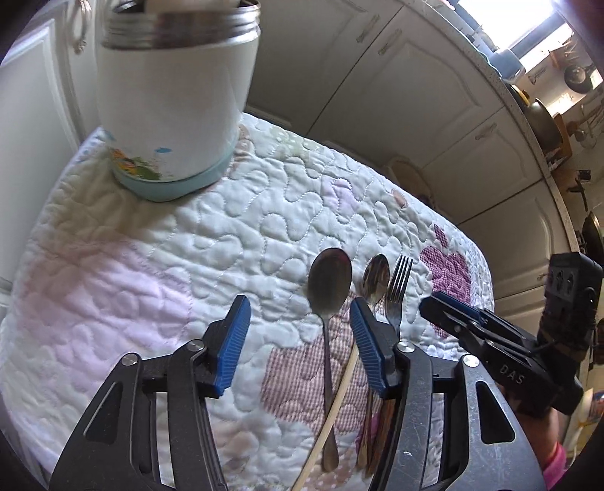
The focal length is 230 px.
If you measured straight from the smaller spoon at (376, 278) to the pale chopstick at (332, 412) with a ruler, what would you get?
Estimated: 11.2 cm.
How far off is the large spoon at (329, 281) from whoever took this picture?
Estimated at 16.3 cm.
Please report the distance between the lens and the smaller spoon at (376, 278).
It's roughly 18.2 cm from the lens.
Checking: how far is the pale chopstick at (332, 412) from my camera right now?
Estimated at 13.9 cm.
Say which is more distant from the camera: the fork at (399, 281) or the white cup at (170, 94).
The fork is the farther one.
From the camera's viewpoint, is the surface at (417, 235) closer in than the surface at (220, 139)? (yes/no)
No.
